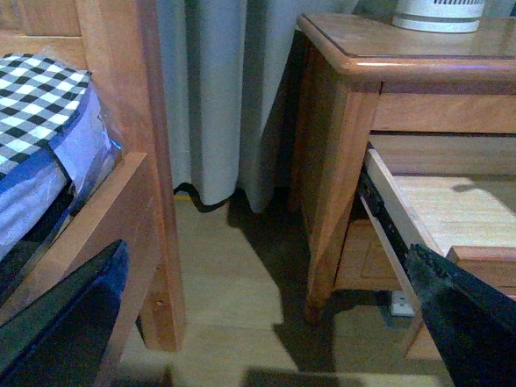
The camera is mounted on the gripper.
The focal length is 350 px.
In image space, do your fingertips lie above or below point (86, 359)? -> above
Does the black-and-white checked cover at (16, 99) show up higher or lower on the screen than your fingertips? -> higher
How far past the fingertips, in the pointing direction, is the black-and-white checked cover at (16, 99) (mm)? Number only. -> 196
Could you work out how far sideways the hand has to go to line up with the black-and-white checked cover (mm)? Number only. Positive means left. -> +183
